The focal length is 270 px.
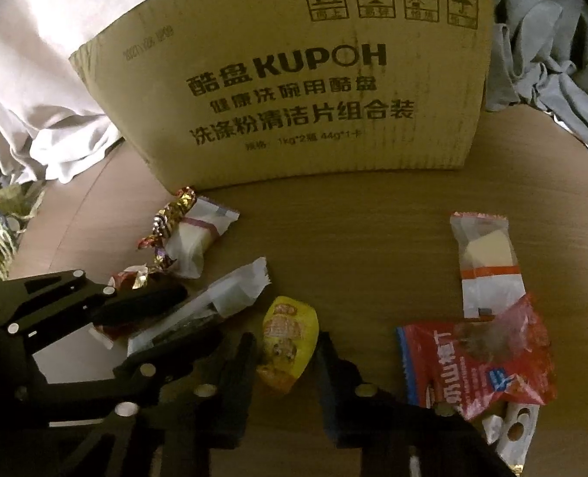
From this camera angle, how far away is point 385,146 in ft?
0.503

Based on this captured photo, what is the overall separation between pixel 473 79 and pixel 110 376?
284 mm

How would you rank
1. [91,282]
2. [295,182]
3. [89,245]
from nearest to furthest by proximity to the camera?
[91,282], [295,182], [89,245]

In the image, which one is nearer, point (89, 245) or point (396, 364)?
point (396, 364)

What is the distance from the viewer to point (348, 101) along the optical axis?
5.04 inches

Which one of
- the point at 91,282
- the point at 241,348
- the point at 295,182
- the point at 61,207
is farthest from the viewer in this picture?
the point at 61,207

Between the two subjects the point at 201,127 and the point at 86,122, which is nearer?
the point at 201,127

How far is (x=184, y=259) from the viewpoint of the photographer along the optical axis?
0.530 ft

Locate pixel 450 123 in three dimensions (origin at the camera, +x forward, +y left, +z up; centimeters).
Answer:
(12.9, -9.2, 7.0)

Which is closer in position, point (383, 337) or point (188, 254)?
point (383, 337)

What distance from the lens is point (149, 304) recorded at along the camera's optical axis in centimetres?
12.6

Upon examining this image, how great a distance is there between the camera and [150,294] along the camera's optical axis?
0.418 ft

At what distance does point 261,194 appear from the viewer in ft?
0.605

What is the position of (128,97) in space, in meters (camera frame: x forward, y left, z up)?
(0.119, 0.094, 0.086)

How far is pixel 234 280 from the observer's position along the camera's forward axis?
0.448 feet

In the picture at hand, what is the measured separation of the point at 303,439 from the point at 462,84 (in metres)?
0.195

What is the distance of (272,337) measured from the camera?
10.4cm

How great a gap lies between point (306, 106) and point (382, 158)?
0.201ft

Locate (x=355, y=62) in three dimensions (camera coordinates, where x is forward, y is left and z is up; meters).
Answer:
(0.107, -0.030, 0.086)

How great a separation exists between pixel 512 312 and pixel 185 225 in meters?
0.204

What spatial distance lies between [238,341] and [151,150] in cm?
13.7

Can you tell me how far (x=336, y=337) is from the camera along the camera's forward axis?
122 millimetres

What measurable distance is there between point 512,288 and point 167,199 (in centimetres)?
25.6
